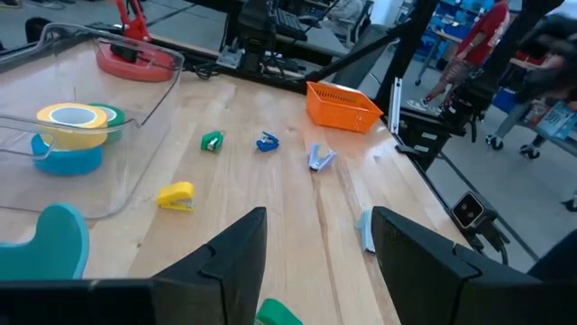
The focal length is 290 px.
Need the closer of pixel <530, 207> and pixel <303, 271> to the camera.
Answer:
pixel <303, 271>
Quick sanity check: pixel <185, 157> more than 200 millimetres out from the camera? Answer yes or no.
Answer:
yes
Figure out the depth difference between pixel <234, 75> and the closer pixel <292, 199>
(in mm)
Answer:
330 millimetres
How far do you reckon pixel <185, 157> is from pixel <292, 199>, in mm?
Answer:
157 millimetres
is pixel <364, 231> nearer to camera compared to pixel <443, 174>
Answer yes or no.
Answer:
yes
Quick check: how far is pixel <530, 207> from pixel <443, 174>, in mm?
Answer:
807 millimetres
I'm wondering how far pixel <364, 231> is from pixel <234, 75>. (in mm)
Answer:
522 millimetres
